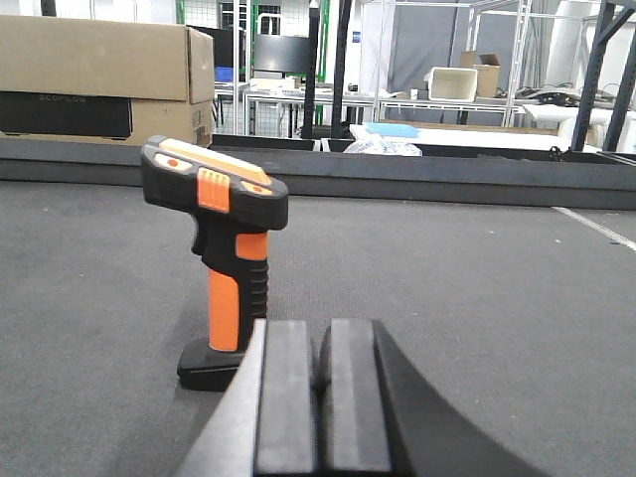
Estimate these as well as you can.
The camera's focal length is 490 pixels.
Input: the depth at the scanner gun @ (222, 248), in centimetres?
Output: 35 centimetres
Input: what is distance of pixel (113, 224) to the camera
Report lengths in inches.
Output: 29 inches
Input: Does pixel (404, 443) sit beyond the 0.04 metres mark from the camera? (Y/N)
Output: Y
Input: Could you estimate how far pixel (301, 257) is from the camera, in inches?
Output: 26 inches
